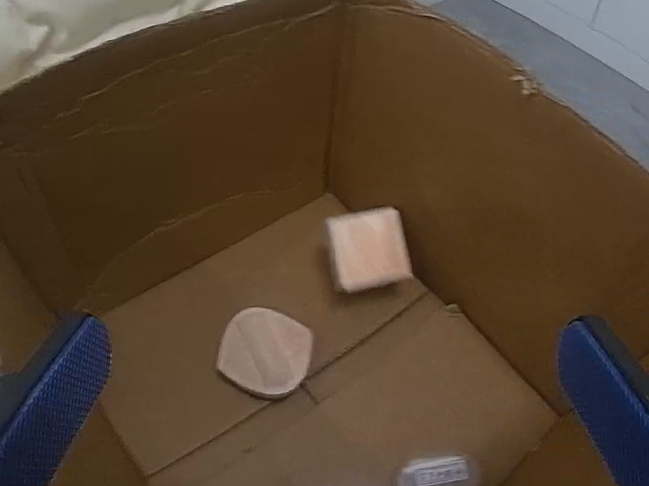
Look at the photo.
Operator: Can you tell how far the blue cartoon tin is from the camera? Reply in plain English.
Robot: I can't answer that: there isn't a blue cartoon tin in the photo.
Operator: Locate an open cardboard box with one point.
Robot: (554, 135)
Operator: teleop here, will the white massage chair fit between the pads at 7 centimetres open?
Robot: I don't see the white massage chair anywhere in the frame.
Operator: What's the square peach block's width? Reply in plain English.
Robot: A grasp on the square peach block requires a jaw opening of about 5.8 centimetres.
